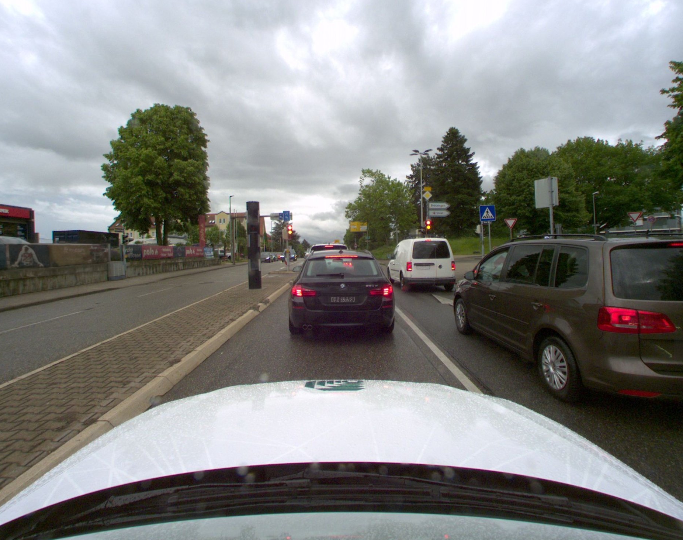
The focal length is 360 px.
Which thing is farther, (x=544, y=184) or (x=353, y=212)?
(x=353, y=212)

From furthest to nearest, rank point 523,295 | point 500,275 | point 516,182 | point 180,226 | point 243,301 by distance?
point 516,182 → point 180,226 → point 243,301 → point 500,275 → point 523,295

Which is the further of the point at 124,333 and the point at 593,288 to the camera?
the point at 124,333

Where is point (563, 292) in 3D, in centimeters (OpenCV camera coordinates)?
(213, 21, 354)

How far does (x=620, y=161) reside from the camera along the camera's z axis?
60.4 m

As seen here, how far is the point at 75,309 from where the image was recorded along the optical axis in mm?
10308

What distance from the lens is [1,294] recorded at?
13.2m

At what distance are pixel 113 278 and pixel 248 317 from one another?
16.5 m

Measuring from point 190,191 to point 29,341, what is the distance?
32.9 metres

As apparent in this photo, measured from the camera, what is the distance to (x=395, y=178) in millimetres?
54447

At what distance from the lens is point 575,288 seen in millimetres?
3413

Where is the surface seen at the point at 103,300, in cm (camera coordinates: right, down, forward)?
(-836, 102, 1233)

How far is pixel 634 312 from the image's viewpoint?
121 inches

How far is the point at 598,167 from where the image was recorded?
212 ft

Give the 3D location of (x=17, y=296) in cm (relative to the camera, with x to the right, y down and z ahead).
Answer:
(-1266, 101, 1362)

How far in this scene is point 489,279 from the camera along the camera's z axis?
572 centimetres

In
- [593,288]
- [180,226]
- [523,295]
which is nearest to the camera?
[593,288]

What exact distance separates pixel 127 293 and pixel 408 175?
70.6 m

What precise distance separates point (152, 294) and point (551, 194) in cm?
3889

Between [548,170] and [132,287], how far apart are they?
53.3 metres

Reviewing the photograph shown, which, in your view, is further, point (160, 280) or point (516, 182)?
point (516, 182)

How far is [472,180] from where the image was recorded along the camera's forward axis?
6030cm

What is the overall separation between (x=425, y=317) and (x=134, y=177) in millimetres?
35169
